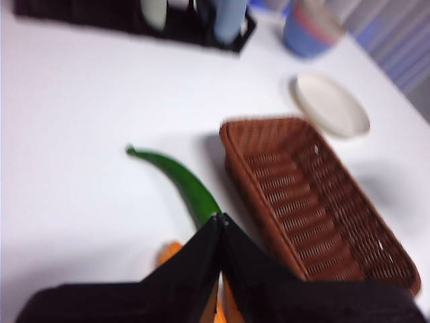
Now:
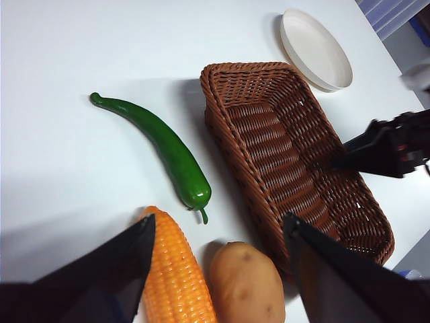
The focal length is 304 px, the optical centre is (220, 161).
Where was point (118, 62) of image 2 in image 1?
[150, 120]
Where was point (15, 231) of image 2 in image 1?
[58, 260]
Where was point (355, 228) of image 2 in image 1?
[379, 269]
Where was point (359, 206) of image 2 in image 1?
[382, 247]
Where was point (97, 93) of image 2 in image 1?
[132, 146]
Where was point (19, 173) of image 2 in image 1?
[65, 212]
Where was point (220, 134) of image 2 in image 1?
[238, 178]
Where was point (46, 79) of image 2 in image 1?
[91, 135]
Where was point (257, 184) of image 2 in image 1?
[272, 221]
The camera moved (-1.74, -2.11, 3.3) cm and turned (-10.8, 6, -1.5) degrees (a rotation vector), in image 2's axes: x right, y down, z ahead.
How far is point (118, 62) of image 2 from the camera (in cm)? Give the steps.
Match in image 1: (150, 120)
Lens distortion: small
Without the rotation = (150, 120) rotated by (10.8, -6, 1.5) degrees = (113, 55)
Disparity in y = 55 - 62 = -7 px, too small to triangulate
Depth by eye ≈ 36.9 cm
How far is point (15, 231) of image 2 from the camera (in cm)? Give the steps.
Match in image 1: (58, 260)
Lens distortion: small
Without the rotation = (58, 260) rotated by (10.8, -6, 1.5) degrees = (21, 199)
Disparity in y = 199 - 231 = -32 px
Pixels from centre = 199 - 161 = 38 px
Depth = (focal length × move down - pixels from centre × move ahead) / disparity = (304 × (-2.11) - 38 × 3.3) / (-32) = (-641.44 - 125.4) / (-32) = -766.84 / (-32) = 24.0 cm
